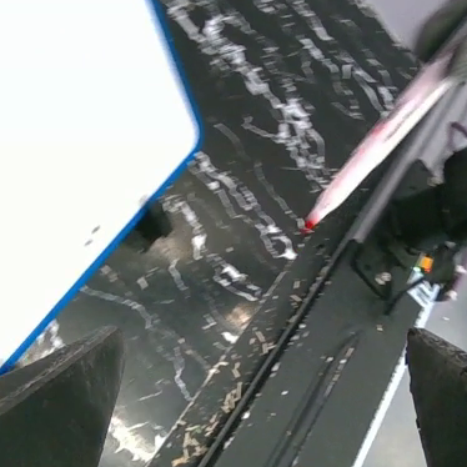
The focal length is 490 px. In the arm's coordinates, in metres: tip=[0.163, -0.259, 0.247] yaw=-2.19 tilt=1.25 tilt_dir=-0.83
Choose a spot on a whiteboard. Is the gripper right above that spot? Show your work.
Whiteboard: at (30, 113)
Spot straight below the gripper: (79, 390)
Offset right in the picture ≈ -0.066 m
Offset up in the picture ≈ 0.141 m
Picture right, in the arm's axes = (cos(yaw), sin(yaw)) = (cos(-2.19), sin(-2.19)) = (-0.580, -0.814)
Picture up, in the arm's axes = (-sin(yaw), cos(yaw)) = (0.814, -0.580)
Move = offset right × picture right + offset up × picture up = -0.066 × (-0.580, -0.814) + 0.141 × (0.814, -0.580) = (0.153, -0.028) m
New position = tip + move = (0.163, -0.259) + (0.153, -0.028) = (0.316, -0.287) m
Length of the move = √(0.153² + (-0.028)²) = 0.156 m
Lined up (within 0.02 m)? 0.156 ≥ 0.02, so no
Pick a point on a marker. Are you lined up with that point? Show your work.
Marker: at (427, 88)
Spot straight below the gripper: (79, 390)
Offset right in the picture ≈ 0.046 m
Offset up in the picture ≈ 0.088 m
Picture right, in the arm's axes = (cos(yaw), sin(yaw)) = (cos(-2.19), sin(-2.19)) = (-0.580, -0.814)
Picture up, in the arm's axes = (-sin(yaw), cos(yaw)) = (0.814, -0.580)
Move = offset right × picture right + offset up × picture up = 0.046 × (-0.580, -0.814) + 0.088 × (0.814, -0.580) = (0.045, -0.088) m
New position = tip + move = (0.163, -0.259) + (0.045, -0.088) = (0.208, -0.347) m
Length of the move = √(0.045² + (-0.088)²) = 0.099 m
Lined up (within 0.02 m)? 0.099 ≥ 0.02, so no
